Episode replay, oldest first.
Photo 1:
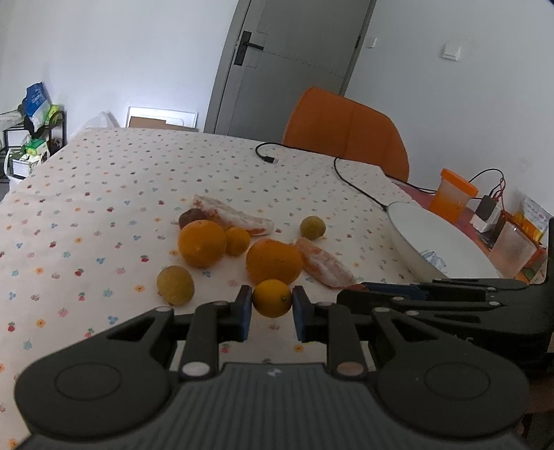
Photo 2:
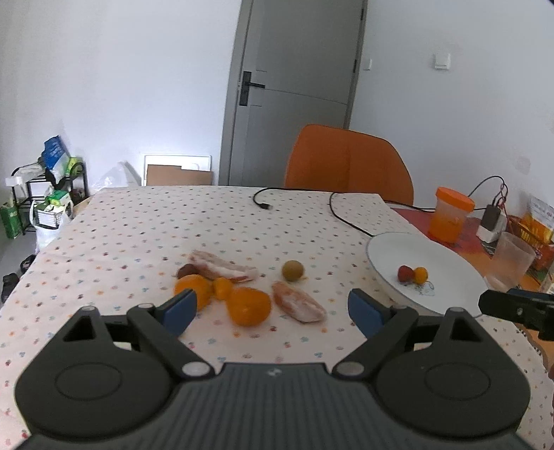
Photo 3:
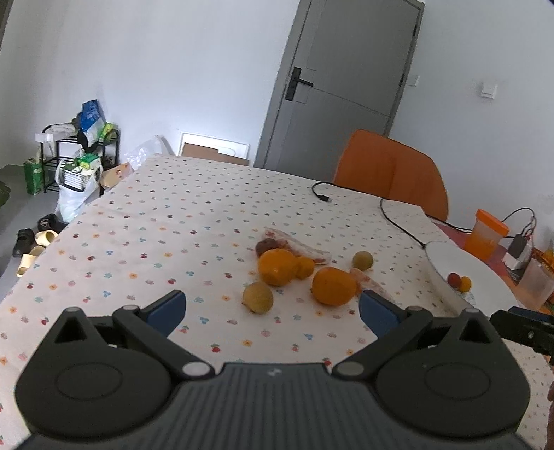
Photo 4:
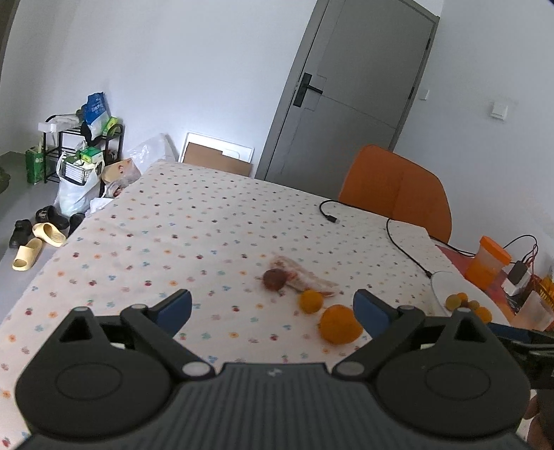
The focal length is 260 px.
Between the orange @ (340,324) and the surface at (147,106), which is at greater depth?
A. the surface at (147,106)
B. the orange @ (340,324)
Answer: A
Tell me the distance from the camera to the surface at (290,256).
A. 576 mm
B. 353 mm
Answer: B
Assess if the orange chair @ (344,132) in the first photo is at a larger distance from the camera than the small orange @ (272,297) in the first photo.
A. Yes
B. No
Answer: A
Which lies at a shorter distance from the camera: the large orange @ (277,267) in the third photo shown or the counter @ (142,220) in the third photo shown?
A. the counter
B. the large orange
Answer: B
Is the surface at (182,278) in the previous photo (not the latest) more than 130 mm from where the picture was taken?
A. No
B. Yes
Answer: B
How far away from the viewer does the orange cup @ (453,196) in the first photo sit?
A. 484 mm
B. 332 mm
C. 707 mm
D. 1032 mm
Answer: A
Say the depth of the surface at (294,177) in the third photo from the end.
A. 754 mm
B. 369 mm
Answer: A
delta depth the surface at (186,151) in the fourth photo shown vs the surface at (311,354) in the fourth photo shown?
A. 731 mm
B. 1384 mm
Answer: B
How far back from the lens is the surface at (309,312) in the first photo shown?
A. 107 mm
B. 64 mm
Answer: A
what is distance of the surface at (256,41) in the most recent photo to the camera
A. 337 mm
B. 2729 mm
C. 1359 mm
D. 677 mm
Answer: C
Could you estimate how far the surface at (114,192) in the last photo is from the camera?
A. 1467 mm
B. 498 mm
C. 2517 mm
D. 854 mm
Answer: A
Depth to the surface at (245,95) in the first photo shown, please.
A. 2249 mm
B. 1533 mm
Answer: B
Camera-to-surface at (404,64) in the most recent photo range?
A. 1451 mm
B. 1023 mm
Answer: A
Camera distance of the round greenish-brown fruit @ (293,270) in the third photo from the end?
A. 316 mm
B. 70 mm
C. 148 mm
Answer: A
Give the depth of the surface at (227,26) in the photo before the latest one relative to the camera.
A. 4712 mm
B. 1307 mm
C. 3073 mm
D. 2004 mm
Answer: B
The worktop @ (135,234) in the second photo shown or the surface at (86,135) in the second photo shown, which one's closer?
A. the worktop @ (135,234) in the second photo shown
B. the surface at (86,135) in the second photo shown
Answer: A
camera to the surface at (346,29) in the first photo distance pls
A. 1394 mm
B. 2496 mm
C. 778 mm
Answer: A
